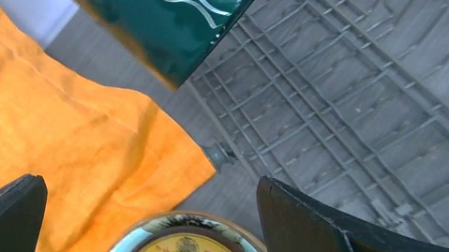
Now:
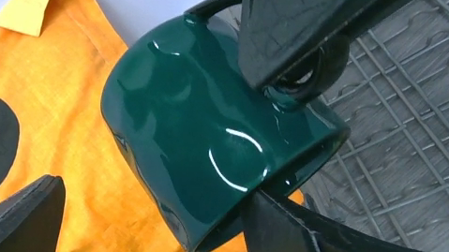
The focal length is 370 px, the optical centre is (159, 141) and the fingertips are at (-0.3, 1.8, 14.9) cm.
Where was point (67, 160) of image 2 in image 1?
out of view
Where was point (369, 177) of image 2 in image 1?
[253, 124]
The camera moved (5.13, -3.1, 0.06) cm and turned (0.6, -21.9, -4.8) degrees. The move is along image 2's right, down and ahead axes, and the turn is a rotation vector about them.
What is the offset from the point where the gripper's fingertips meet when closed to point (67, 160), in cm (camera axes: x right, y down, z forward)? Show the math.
Same point in image 1: out of view, so can't triangulate
Depth ≈ 39.6 cm
Right of the camera = (x - centre x) × depth / focal length = (67 - 159) × 39.6 / 370 = -9.8 cm
Down from the camera = (y - centre y) × depth / focal length = (160 - 141) × 39.6 / 370 = 2.0 cm
From the fingertips = (right, down, depth) - fingertips = (-9.8, 2.0, 39.6) - (-0.3, 1.8, 14.9) = (-9.5, 0.2, 24.7) cm
If I closed now, would that point be between the fingertips? no
